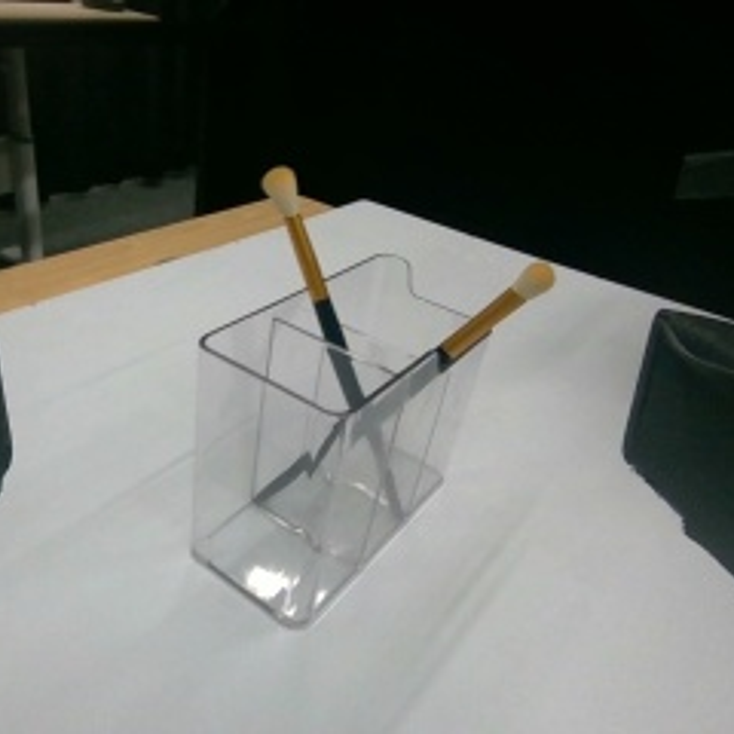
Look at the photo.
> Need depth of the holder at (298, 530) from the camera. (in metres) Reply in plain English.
Relative to the camera, the holder at (298, 530) sits at a depth of 0.231 m.
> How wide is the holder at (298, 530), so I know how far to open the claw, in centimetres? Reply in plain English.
Measured across, the holder at (298, 530) comes to 15.4 cm.
